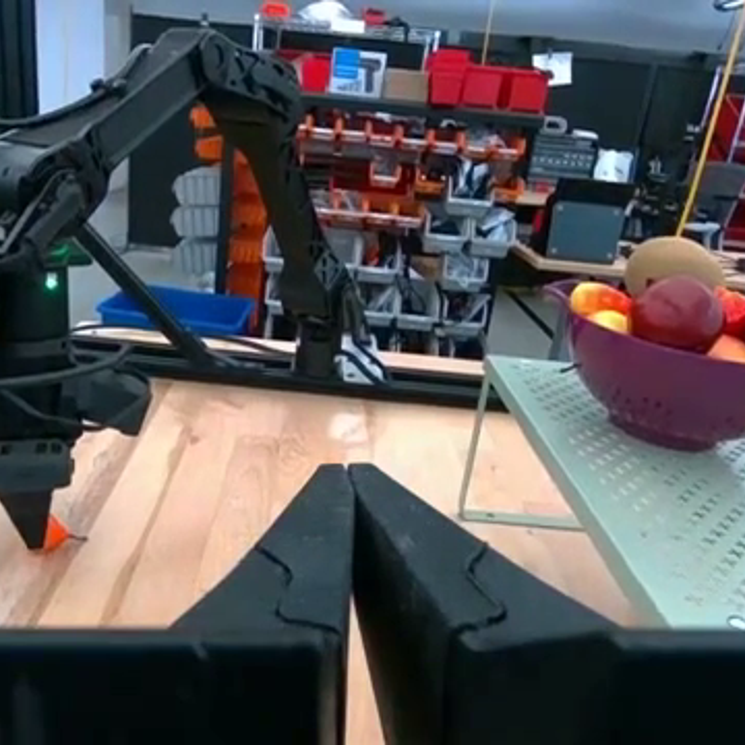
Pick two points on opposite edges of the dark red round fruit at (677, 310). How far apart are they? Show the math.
Actual size ≈ 4.0 cm
Opposite edges: (669, 346), (686, 278)
Size in the image = √((686 − 669)² + (346 − 278)²) = 70 px
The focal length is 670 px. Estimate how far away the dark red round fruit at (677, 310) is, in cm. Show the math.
Depth = focal length × actual size / size in the image = 670 × 4.0 / 70 = 38.3 cm
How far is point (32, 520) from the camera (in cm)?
47.4
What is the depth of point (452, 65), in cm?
233.7
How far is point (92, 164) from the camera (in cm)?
44.4
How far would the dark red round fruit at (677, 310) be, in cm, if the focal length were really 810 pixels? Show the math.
Depth = focal length × actual size / size in the image = 810 × 4.0 / 70 = 46.3 cm
